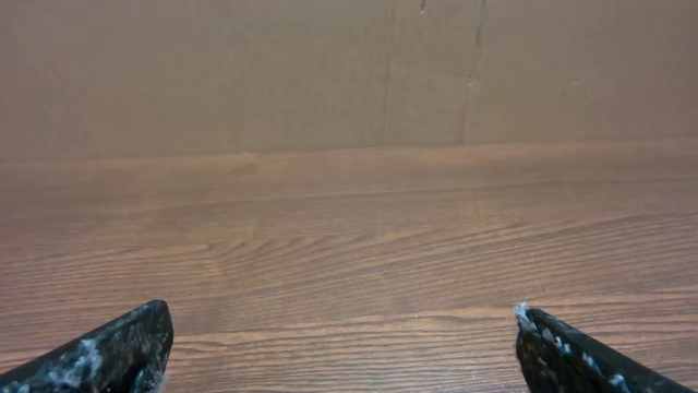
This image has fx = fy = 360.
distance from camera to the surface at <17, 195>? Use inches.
18.6in or so.
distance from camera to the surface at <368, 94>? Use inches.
23.3in or so.
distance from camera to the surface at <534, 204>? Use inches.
18.5in or so.
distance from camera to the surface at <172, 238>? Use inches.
15.7in or so.
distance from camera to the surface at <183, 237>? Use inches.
15.8in or so.
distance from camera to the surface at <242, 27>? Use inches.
20.5in or so.
